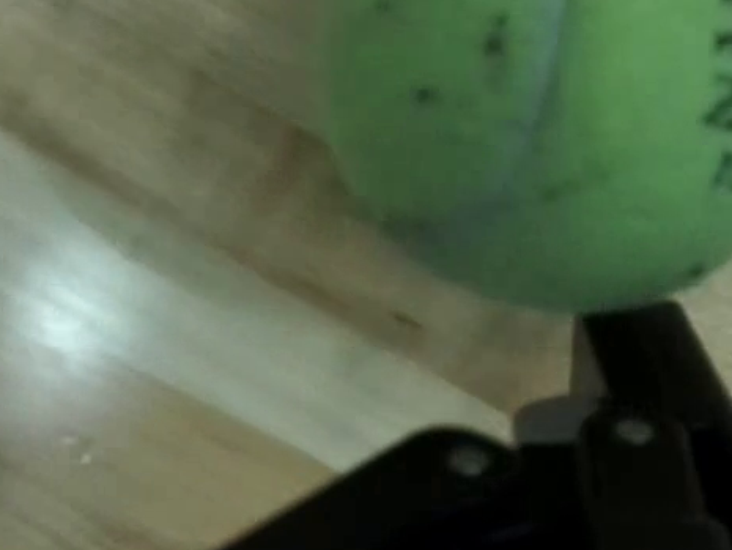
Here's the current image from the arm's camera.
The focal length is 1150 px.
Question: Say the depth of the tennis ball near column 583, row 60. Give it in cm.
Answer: That's 12.2 cm.

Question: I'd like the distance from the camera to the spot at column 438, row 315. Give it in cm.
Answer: Estimated at 20.3 cm.

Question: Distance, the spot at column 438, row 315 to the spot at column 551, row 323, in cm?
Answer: They're about 2.0 cm apart.

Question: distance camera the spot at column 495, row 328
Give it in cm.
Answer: The spot at column 495, row 328 sits about 20.4 cm away.

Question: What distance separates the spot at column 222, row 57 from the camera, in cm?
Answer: 18.6 cm from the camera.

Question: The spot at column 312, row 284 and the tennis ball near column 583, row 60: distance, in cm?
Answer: That's roughly 8.9 cm.

